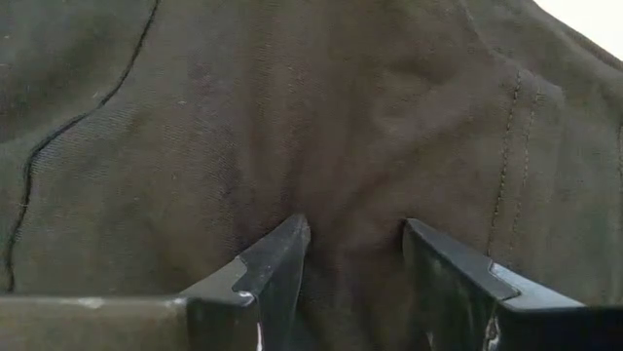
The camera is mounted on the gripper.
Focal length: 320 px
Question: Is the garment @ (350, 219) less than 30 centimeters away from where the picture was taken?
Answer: yes

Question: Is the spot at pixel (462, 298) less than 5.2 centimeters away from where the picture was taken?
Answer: no

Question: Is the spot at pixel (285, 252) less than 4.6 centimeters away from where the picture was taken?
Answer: no

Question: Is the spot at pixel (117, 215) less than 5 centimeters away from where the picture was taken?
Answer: no

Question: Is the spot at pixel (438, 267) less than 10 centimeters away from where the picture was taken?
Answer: yes

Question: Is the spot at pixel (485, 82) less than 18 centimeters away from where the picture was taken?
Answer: yes

